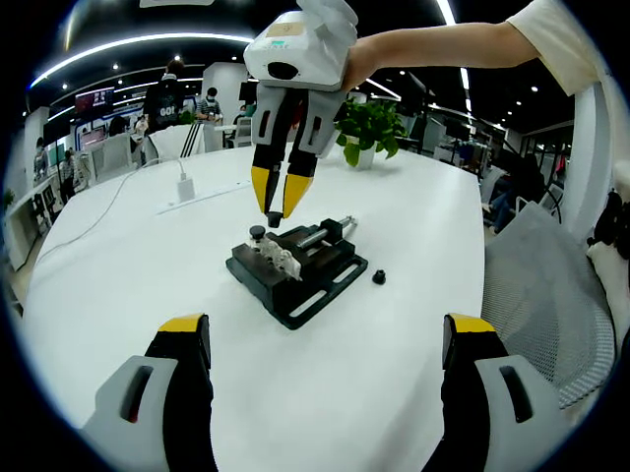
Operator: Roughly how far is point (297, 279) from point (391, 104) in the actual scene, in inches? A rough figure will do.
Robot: It comes to 31 inches.
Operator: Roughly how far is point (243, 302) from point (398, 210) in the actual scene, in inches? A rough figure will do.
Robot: It comes to 16 inches.
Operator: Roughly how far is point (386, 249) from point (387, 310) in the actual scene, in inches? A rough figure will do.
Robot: It comes to 5 inches.
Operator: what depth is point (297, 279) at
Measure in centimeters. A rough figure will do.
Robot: The camera is 21 centimeters from point (297, 279).
